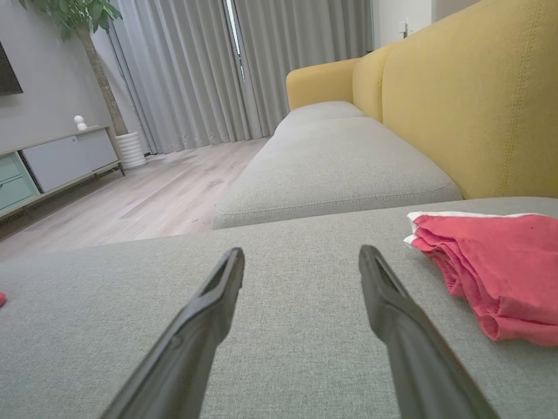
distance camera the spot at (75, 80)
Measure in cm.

~291.7 centimeters

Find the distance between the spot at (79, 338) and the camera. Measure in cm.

~27.0 centimeters

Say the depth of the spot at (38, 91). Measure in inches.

~100.0 inches

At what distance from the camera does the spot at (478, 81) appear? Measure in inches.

~20.9 inches

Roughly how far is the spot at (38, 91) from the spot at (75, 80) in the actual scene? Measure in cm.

~45.5 centimeters

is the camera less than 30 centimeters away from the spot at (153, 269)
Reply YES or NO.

NO

